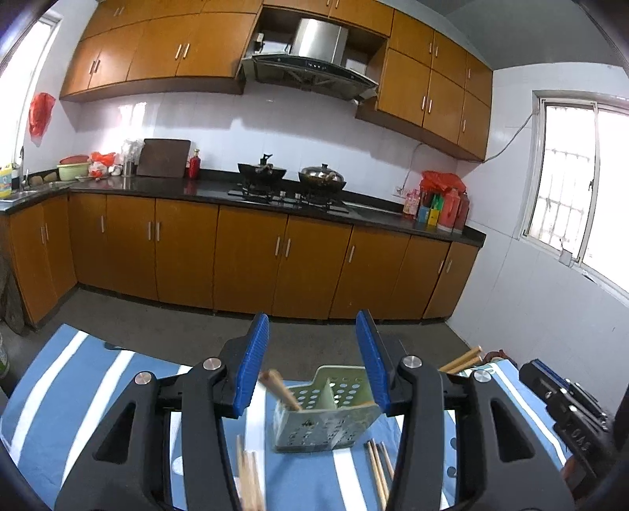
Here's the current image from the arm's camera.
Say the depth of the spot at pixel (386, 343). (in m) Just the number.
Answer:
0.09
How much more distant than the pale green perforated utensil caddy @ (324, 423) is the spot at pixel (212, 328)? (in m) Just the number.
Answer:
1.13
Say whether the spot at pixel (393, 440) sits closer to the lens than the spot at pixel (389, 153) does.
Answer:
yes
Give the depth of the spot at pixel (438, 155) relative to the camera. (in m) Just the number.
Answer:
1.92
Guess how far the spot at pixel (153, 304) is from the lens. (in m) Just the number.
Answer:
1.38
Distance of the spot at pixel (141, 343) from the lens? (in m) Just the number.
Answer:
1.05
